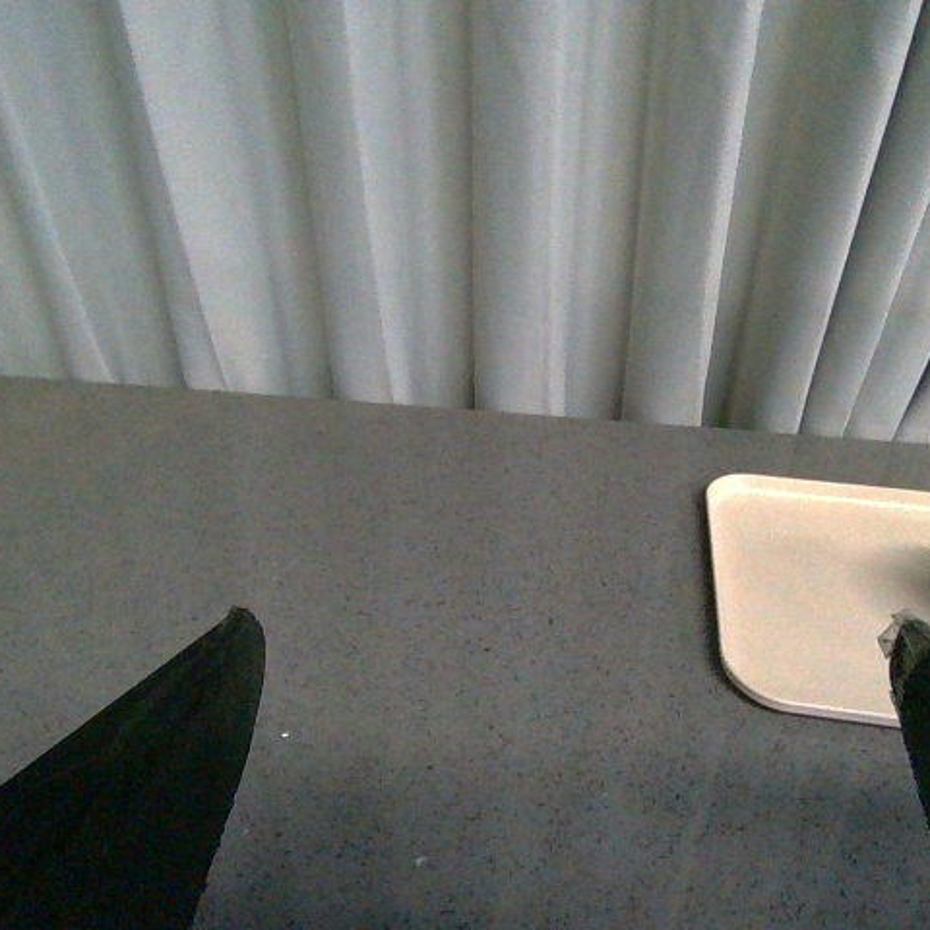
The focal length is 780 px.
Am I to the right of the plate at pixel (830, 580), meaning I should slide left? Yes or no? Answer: No
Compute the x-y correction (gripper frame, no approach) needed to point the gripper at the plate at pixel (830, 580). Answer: Go 200 mm to the right and 231 mm down.
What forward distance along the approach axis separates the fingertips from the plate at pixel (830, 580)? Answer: Estimated 312 mm.
